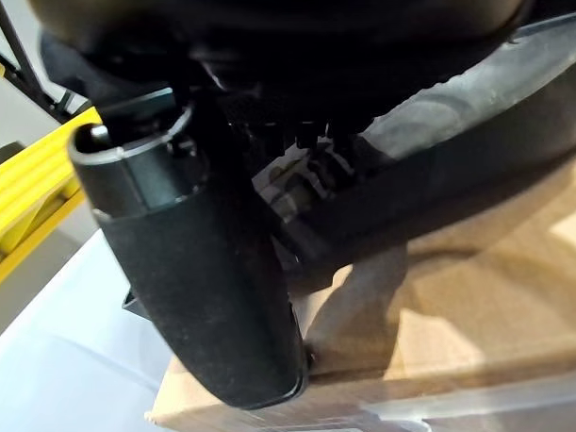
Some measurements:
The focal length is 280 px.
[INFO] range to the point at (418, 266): 0.108 m
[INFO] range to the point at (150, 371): 0.218 m
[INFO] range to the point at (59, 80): 0.051 m
